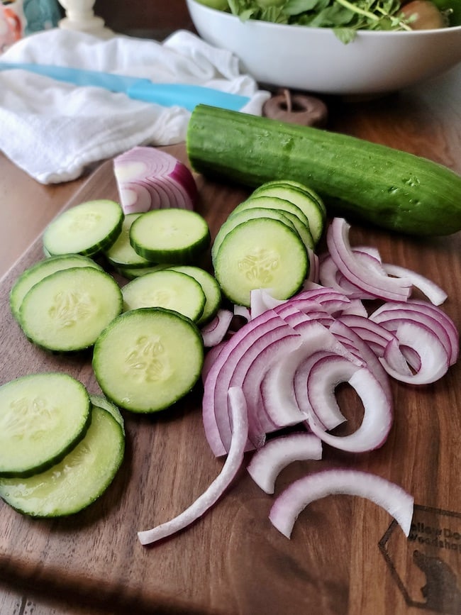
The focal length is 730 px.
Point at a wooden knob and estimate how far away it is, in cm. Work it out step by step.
Pixel: (296, 108)
Endpoints: (264, 104), (327, 113)
Size in pixels = √((327 - 264)² + (113 - 104)²) = 64 px
True size ≈ 4.4 cm
Depth = focal length · true size / size in pixels = 730 · 4.4 / 64 = 50.2 cm
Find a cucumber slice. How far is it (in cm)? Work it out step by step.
Pixel: (147, 359)
Endpoints: (99, 384), (198, 332)
Size in pixels = √((198 - 99)² + (384 - 332)²) = 112 px
True size ≈ 5.1 cm
Depth = focal length · true size / size in pixels = 730 · 5.1 / 112 = 33.2 cm
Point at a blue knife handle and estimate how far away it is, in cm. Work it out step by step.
Pixel: (184, 96)
Endpoints: (126, 90), (247, 101)
Size in pixels = √((247 - 126)² + (101 - 90)²) = 121 px
True size ≈ 8.6 cm
Depth = focal length · true size / size in pixels = 730 · 8.6 / 121 = 51.9 cm
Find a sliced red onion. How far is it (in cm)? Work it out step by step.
Pixel: (217, 482)
Endpoints: (150, 543), (245, 403)
Size in pixels = √((245 - 150)² + (543 - 403)²) = 169 px
True size ≈ 7.2 cm
Depth = focal length · true size / size in pixels = 730 · 7.2 / 169 = 31.1 cm
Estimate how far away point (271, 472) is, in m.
0.314
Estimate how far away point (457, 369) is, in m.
0.349
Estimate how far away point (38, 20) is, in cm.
61.4
